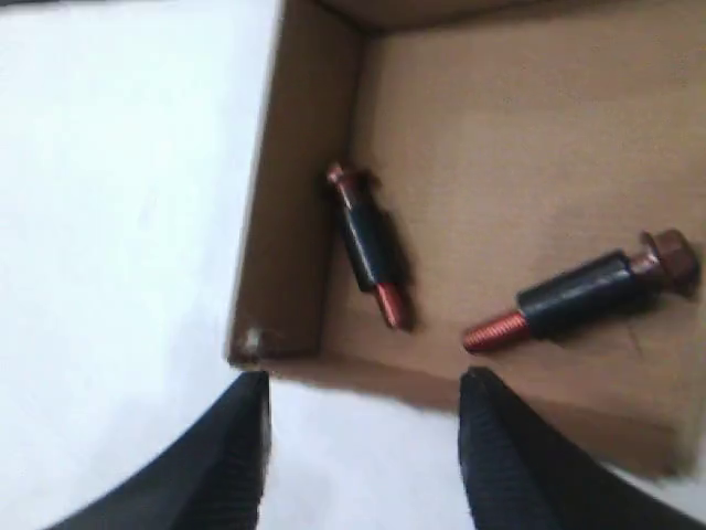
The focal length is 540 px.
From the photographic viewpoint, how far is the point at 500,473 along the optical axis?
0.269 ft

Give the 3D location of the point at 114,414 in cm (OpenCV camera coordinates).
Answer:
(-15.7, 11.2, 34.9)

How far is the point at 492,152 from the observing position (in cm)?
20.6

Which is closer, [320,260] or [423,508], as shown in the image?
[423,508]

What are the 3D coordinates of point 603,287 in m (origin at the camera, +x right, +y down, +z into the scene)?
(0.076, 0.015, 0.168)

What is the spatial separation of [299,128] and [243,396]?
0.16m

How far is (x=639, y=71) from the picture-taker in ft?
0.58

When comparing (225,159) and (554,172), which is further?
(225,159)

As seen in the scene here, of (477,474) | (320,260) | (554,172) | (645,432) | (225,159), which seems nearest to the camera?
(477,474)

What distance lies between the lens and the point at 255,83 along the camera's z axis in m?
0.31

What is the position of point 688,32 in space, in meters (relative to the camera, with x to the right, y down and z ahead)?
(0.102, -0.064, 0.167)

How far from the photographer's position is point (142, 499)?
6.6cm

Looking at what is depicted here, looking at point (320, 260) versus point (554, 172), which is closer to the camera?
point (554, 172)

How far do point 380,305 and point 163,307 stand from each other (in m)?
0.17

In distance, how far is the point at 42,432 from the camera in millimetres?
403

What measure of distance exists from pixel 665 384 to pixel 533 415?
10.3 cm

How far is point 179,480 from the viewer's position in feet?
0.23

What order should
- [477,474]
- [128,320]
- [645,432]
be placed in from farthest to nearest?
[128,320], [645,432], [477,474]

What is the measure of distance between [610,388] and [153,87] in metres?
0.34

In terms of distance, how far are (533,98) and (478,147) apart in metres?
0.03

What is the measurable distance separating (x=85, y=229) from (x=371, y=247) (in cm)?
28.9

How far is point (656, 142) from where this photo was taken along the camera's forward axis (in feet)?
0.56

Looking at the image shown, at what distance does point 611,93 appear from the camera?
18.1cm
